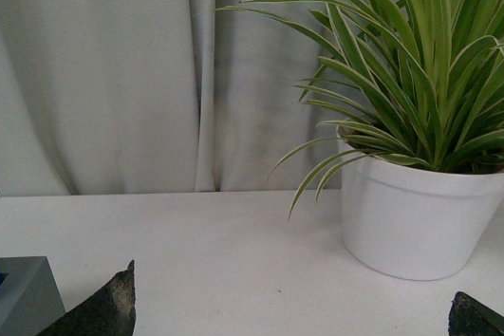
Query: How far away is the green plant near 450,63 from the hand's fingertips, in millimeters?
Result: 281 mm.
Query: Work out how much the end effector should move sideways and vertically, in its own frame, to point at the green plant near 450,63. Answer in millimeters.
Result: 145 mm right / 26 mm up.
